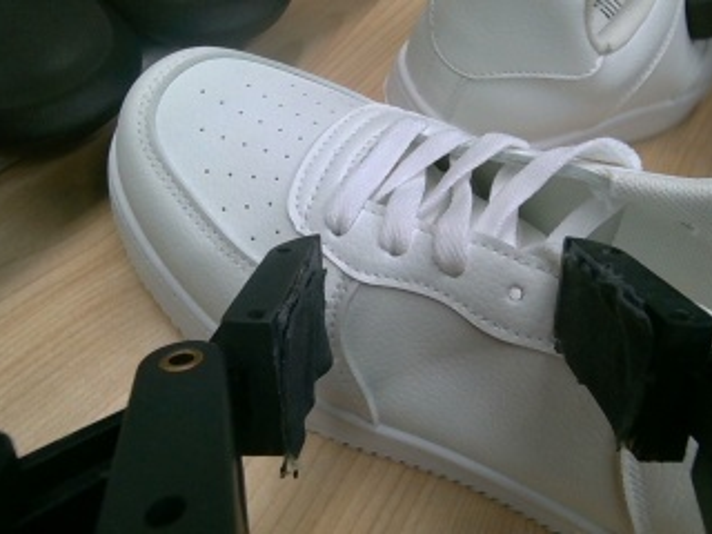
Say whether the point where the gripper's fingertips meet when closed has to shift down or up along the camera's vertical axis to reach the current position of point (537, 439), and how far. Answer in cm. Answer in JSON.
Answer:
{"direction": "down", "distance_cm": 3.8}

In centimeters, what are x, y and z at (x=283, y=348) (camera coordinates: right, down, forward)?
(-1.1, 1.3, 7.7)

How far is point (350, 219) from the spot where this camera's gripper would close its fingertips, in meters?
0.02

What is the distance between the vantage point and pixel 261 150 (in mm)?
146

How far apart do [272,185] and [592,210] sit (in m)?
0.08

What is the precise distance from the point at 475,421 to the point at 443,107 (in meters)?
0.15

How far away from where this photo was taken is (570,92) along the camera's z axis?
0.672 ft

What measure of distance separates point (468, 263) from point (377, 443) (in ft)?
0.23

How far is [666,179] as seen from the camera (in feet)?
0.38

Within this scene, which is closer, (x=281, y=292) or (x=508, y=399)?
(x=281, y=292)

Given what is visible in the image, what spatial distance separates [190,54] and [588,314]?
0.15 metres

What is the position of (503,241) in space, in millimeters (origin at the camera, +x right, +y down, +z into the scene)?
(33, -6, 105)

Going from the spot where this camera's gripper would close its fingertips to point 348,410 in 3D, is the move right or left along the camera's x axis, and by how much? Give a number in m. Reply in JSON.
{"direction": "left", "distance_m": 0.021}

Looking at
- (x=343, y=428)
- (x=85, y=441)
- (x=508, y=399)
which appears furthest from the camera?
(x=343, y=428)

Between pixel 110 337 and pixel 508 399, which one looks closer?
pixel 508 399

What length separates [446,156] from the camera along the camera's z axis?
12.7 cm

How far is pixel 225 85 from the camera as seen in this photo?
0.16 metres

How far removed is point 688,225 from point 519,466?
0.249ft

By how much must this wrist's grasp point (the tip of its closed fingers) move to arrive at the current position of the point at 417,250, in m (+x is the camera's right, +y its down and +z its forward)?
(-0.004, -0.006, 0.003)

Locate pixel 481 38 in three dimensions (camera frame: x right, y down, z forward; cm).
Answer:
(5.5, -9.9, 20.5)

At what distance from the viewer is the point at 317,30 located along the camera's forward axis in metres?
0.26

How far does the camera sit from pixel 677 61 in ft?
0.74

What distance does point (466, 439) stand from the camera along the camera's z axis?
0.13 m

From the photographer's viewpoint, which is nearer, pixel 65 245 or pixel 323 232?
pixel 323 232

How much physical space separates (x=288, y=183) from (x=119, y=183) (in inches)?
2.51

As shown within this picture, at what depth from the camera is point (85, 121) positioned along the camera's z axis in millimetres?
177

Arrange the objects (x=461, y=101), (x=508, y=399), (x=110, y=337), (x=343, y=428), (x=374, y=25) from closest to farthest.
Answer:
(x=508, y=399) < (x=343, y=428) < (x=110, y=337) < (x=461, y=101) < (x=374, y=25)
